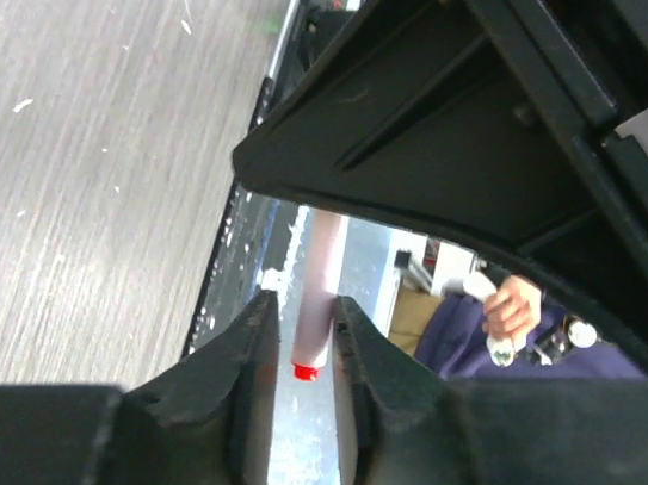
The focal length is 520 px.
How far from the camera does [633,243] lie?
87 millimetres

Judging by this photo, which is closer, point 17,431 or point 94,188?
point 17,431

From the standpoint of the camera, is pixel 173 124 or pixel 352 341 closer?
pixel 352 341

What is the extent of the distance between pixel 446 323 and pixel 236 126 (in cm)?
80.2

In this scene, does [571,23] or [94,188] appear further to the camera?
[94,188]

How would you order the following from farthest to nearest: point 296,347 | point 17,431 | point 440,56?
1. point 296,347
2. point 440,56
3. point 17,431

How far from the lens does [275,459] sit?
0.54 metres

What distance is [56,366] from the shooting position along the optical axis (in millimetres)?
266

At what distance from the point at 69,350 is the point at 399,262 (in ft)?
2.19

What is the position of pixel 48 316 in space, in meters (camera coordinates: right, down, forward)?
(-0.139, 0.037, 0.255)

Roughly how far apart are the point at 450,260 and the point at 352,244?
1.746ft

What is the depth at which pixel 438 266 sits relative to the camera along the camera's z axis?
112.5 cm

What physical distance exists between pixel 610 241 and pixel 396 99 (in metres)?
0.05

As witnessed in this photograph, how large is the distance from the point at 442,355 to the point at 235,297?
2.286 ft

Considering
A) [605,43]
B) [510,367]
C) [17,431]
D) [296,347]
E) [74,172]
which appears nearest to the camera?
[17,431]

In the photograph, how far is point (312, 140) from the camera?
13.0cm

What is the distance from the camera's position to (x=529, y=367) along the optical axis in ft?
3.23

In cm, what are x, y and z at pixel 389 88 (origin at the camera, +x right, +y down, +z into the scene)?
(1.5, -3.6, 11.9)

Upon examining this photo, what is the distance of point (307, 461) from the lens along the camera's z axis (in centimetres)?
63.9

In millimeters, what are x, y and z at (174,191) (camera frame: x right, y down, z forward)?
(-97, -33, 330)

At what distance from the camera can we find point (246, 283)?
0.43m

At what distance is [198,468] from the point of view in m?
0.06

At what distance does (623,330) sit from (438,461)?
6.1 cm
